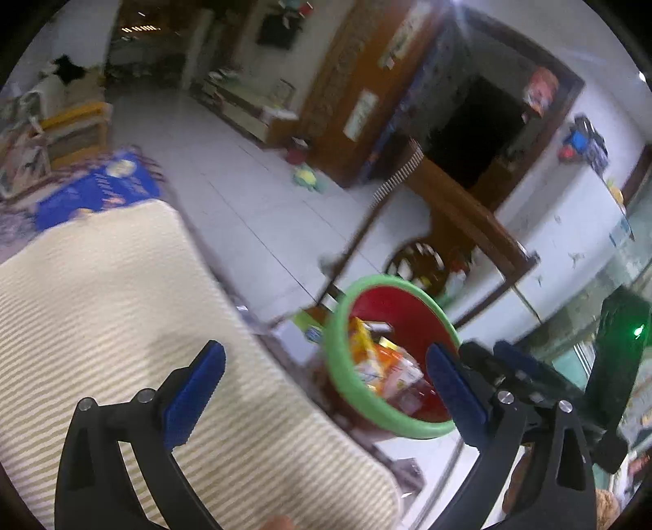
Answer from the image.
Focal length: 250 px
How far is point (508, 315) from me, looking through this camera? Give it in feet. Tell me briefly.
Approximately 3.9 feet.

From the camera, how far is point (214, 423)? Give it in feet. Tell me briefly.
About 0.7 feet.

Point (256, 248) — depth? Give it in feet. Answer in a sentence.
The camera is 4.5 feet from point (256, 248).

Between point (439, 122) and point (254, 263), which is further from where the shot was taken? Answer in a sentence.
Point (439, 122) is further.

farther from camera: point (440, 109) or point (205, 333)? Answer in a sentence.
Point (440, 109) is further.

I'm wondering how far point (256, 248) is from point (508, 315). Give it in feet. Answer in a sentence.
My estimate is 5.0 feet.

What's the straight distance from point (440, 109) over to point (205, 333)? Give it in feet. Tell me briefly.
Close to 11.1 feet.

